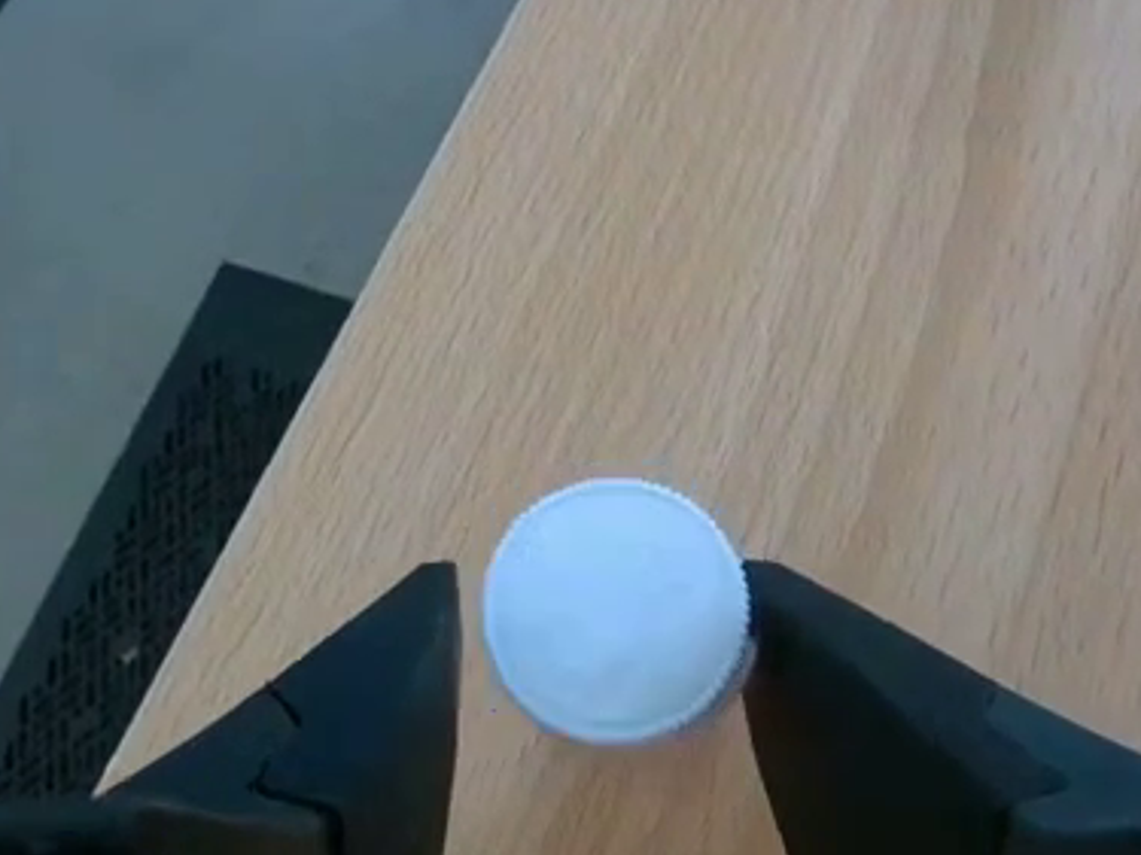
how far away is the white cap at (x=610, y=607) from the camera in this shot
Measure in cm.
9.3
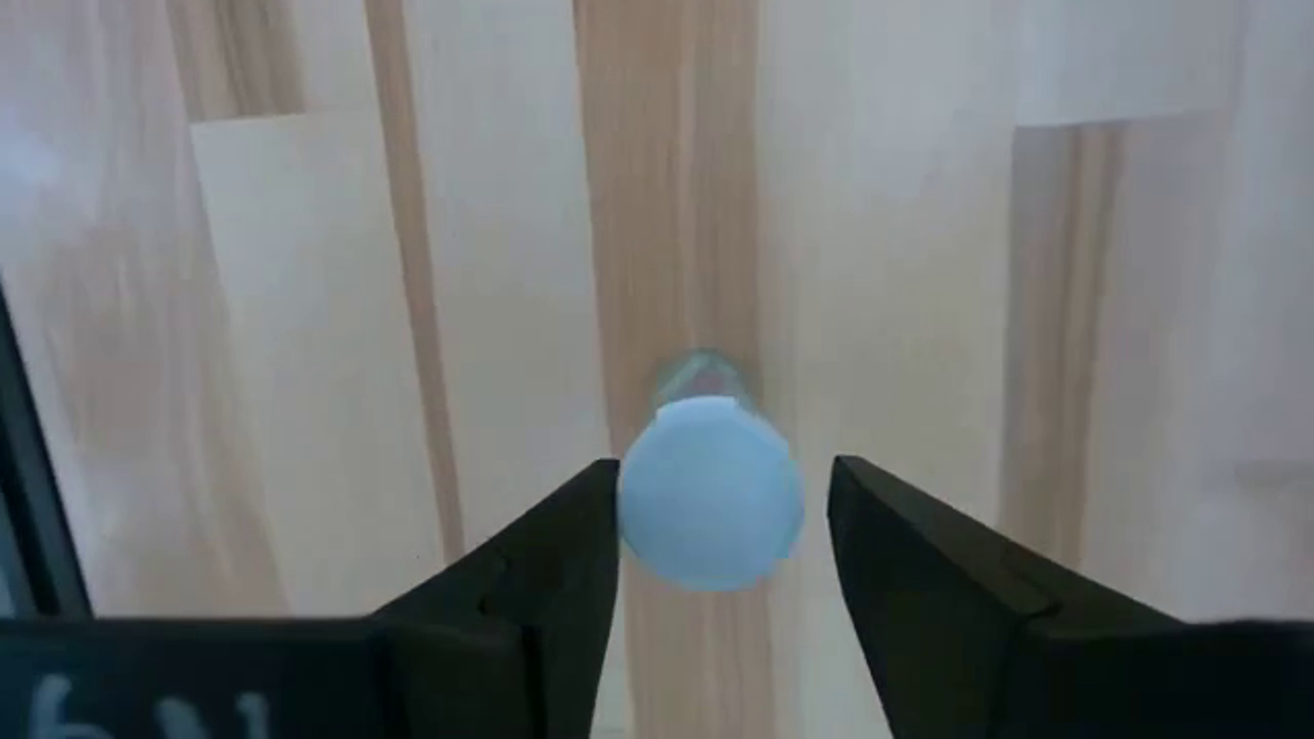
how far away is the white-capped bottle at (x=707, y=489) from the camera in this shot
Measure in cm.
8.7
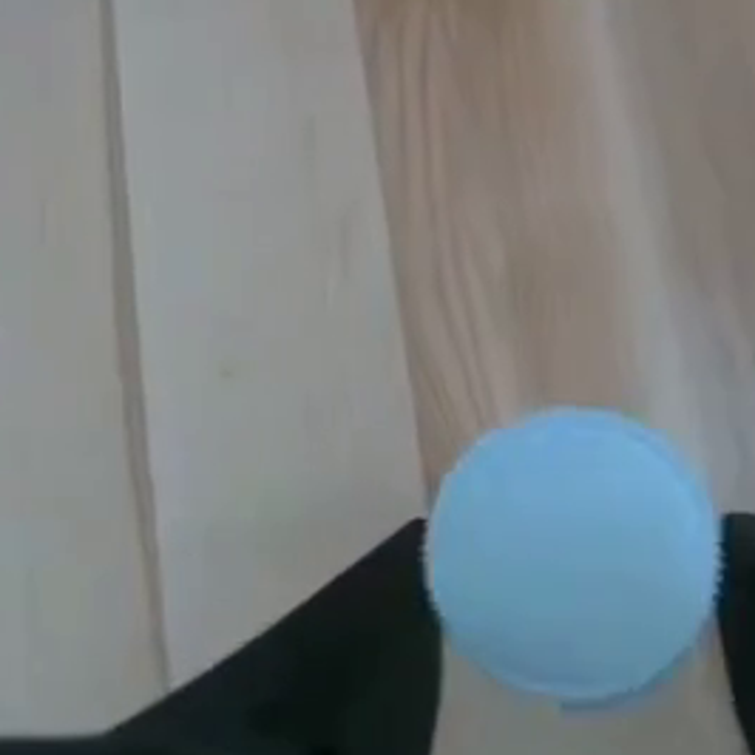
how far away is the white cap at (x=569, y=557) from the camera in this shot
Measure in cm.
8.0
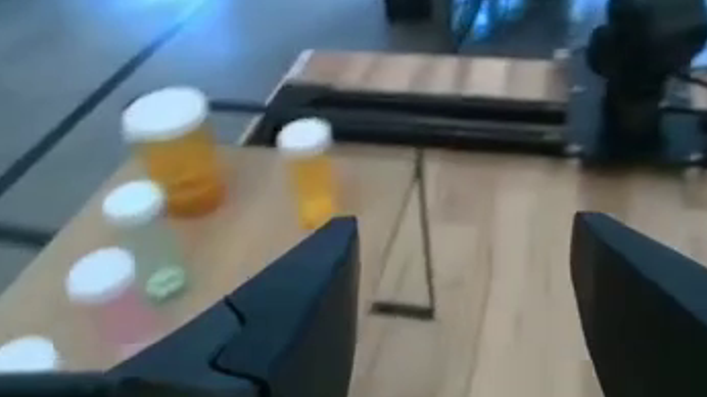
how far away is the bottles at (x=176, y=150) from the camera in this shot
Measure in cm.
36.7
